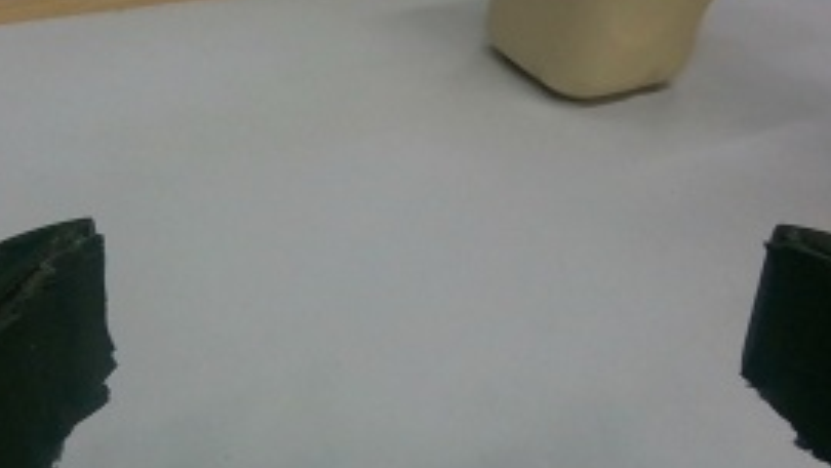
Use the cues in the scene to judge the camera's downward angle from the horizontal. About 41°
